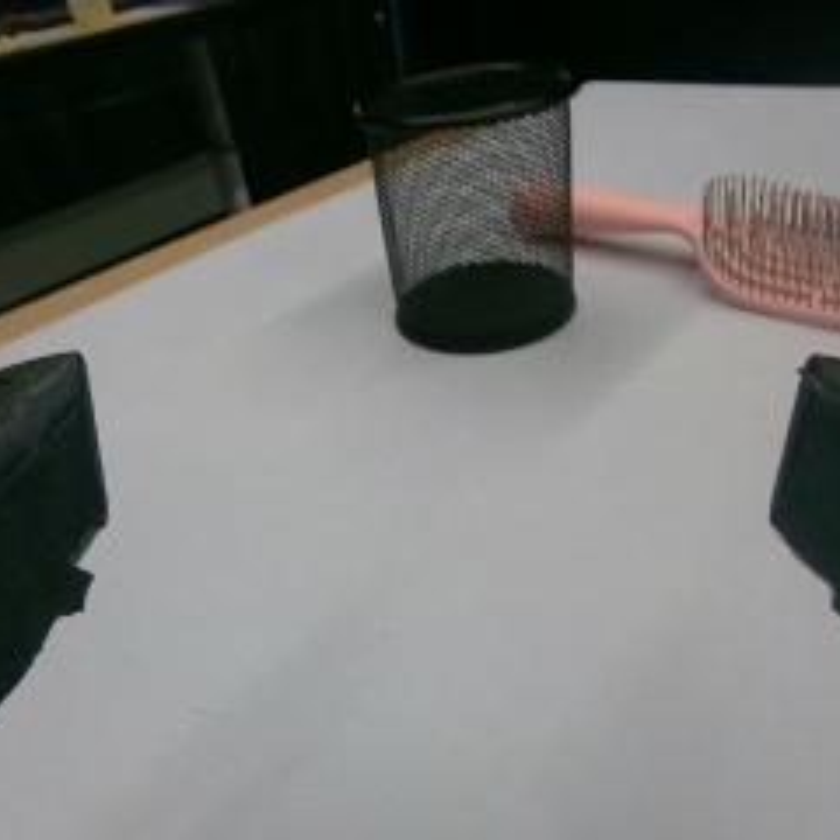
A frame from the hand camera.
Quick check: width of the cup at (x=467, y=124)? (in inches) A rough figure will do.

3 inches

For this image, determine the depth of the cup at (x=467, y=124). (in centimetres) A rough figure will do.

28 centimetres

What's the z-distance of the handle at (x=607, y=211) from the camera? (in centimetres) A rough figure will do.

38 centimetres

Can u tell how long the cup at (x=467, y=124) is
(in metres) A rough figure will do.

0.13 metres

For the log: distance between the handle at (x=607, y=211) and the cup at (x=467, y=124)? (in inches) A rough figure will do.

5 inches

